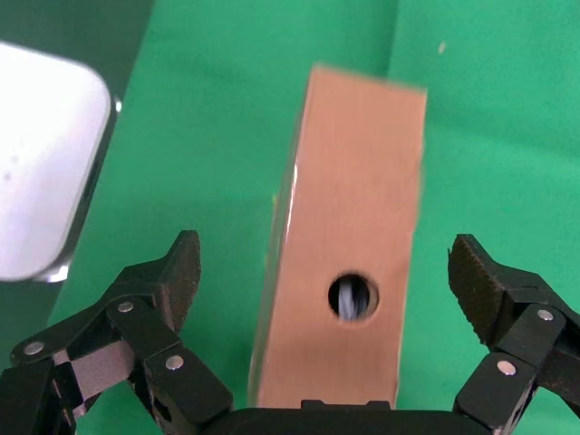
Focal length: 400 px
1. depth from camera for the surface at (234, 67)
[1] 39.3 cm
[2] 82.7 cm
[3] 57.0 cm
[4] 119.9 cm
[1] 39.3 cm
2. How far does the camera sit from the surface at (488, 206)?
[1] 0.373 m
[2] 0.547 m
[1] 0.373 m
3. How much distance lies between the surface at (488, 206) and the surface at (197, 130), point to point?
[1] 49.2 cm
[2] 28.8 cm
[2] 28.8 cm
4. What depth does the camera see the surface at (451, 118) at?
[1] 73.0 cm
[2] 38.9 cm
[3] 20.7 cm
[2] 38.9 cm
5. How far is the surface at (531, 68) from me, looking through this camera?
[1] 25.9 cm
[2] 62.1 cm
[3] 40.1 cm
[3] 40.1 cm
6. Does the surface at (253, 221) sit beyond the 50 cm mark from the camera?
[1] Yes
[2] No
[2] No
